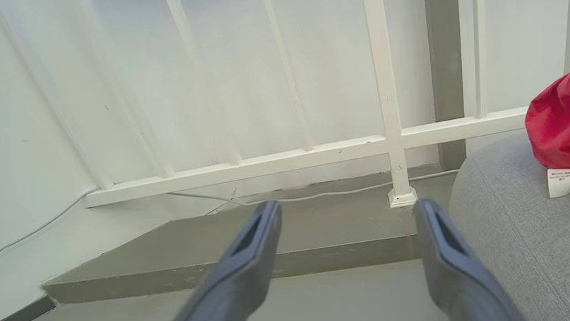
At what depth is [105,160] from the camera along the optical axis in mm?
1024

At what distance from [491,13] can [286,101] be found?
2.011 feet

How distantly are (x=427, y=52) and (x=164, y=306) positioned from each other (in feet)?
3.232

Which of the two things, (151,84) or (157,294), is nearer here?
(157,294)

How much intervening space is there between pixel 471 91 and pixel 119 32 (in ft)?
3.334

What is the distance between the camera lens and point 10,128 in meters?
0.908

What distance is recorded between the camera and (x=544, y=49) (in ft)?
2.746

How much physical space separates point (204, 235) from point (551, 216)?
874mm

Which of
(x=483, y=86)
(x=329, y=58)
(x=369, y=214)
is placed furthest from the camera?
(x=329, y=58)

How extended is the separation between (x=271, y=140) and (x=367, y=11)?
0.547 m

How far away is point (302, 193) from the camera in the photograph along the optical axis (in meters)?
1.056

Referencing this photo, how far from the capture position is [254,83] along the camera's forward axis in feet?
3.464

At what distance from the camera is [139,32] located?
1051 millimetres

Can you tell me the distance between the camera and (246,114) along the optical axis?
3.620ft

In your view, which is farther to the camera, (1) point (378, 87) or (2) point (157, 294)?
(2) point (157, 294)

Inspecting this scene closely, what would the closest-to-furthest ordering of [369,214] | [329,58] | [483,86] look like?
[483,86], [369,214], [329,58]

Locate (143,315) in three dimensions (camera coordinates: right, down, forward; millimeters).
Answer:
(-353, 390, 874)

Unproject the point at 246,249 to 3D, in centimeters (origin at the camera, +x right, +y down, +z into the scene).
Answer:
(-1.0, 2.3, 8.7)

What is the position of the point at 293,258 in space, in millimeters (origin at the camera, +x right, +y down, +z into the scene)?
(21, 237, 803)

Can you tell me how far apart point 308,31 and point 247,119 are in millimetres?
330

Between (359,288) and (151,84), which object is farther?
(151,84)

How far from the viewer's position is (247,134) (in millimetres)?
1132

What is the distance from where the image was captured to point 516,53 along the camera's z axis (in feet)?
2.815
